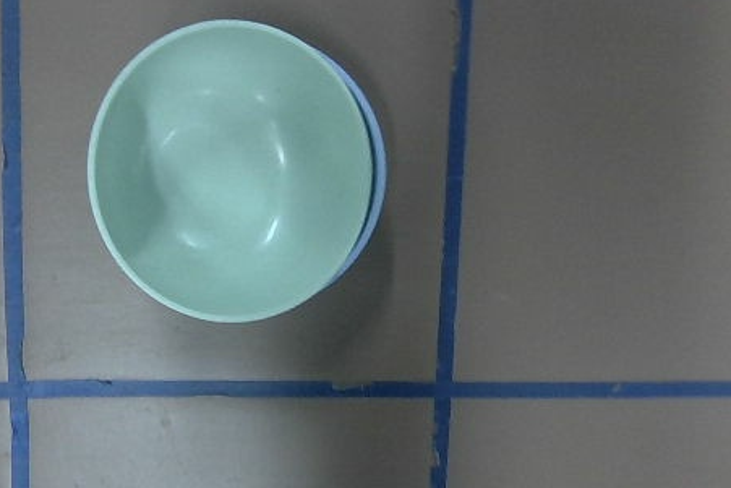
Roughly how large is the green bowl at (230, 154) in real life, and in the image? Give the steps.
Real span ~ 13.7 cm
Edges: (230, 20), (230, 320)
Apparent span = 320 - 20 = 300 px
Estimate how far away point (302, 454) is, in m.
0.436
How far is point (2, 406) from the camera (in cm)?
42.3
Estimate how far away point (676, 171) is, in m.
0.426
